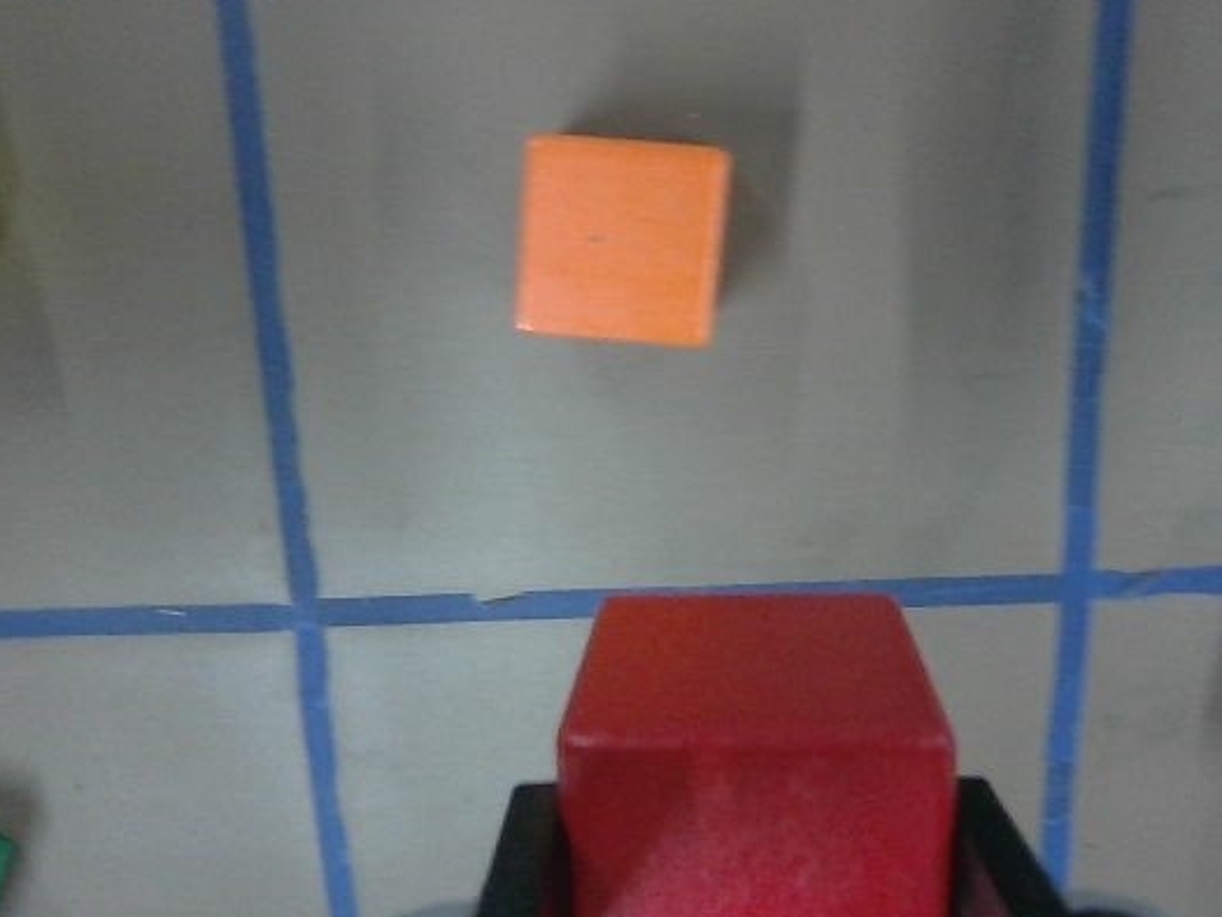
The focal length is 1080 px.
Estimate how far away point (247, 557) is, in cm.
34.6
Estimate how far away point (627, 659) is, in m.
0.159
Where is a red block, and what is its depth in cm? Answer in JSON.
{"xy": [759, 741], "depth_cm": 13.9}
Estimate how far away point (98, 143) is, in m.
0.312
